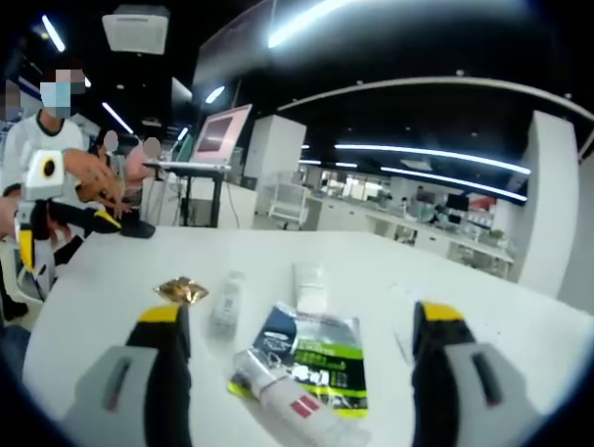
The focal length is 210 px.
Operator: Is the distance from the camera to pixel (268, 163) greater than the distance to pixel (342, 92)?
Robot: Yes
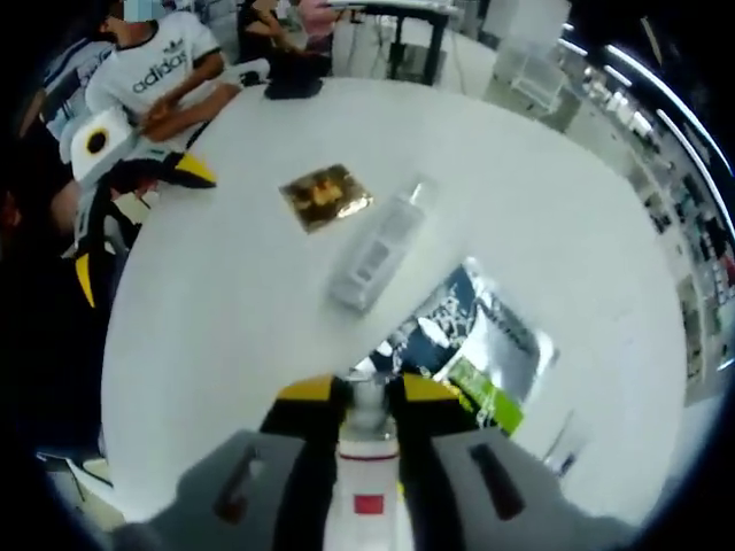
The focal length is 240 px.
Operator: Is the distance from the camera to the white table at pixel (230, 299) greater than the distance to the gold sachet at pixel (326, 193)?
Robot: No
